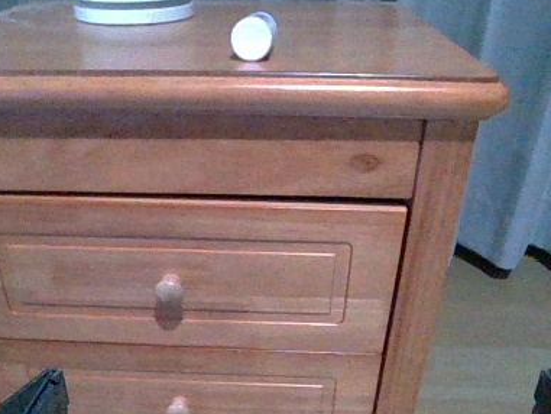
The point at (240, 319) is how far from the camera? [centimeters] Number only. 49.6
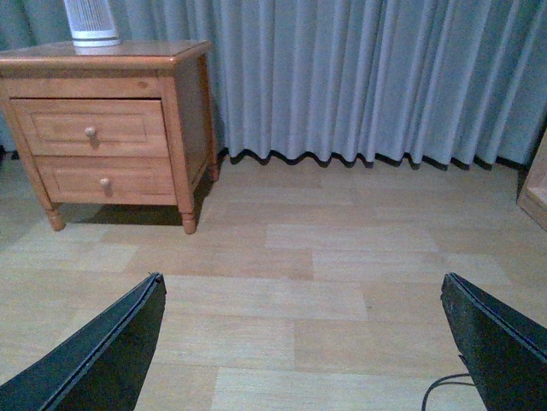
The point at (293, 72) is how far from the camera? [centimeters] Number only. 113.6
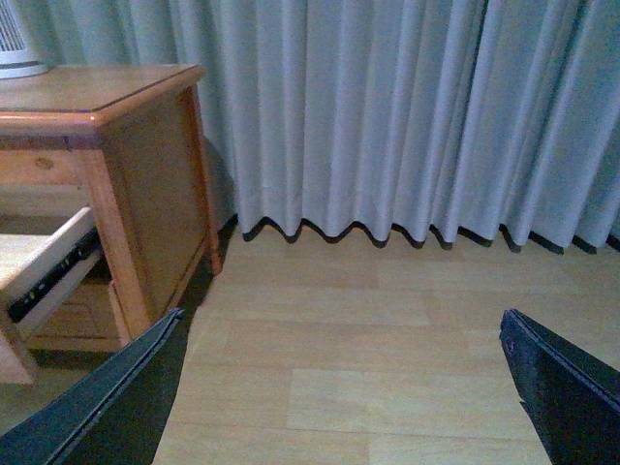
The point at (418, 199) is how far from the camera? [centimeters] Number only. 106.0
